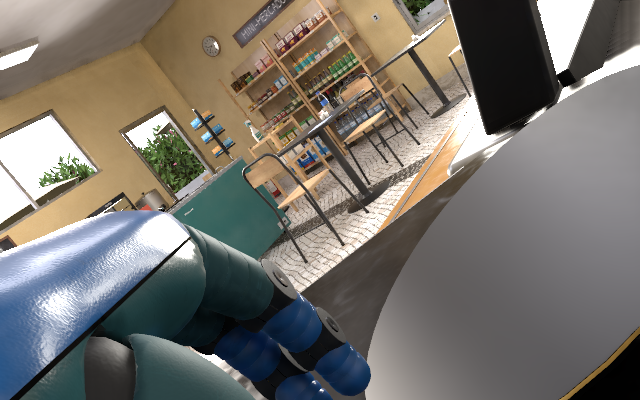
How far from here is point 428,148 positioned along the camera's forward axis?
5027 mm

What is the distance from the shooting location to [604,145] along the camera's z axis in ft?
0.890

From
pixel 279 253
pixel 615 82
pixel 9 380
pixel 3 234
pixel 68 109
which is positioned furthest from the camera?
pixel 68 109

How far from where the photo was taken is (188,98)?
9.150m

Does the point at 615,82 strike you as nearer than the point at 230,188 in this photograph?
Yes

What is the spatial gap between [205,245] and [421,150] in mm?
5096

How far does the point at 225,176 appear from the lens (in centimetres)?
557.2

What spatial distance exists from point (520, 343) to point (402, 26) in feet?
23.698

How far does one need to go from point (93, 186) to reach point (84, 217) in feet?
1.512

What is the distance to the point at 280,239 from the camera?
581.3cm

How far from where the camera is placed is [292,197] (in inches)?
168.49

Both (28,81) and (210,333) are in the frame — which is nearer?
(210,333)

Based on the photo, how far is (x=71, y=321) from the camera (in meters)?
0.080

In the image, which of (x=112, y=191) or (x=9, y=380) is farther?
(x=112, y=191)

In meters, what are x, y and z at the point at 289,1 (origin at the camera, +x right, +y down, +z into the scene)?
(-0.389, -2.531, 7.543)

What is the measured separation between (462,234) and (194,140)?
8.951 m

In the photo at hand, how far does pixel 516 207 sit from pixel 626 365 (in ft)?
0.341

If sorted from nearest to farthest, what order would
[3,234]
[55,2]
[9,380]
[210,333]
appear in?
[9,380]
[210,333]
[55,2]
[3,234]

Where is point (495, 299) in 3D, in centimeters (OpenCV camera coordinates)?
(7.8, 4.4, 26.4)

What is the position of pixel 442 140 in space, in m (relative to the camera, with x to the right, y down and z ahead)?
(0.252, -0.122, 1.217)

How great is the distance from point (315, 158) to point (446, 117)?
111.70 inches

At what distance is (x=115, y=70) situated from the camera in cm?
849.8

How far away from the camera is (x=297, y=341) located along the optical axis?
17.7cm
